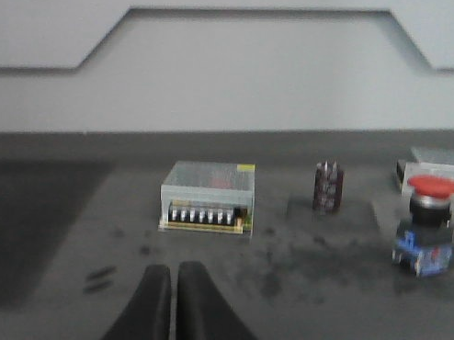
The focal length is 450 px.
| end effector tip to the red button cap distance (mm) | 332 |
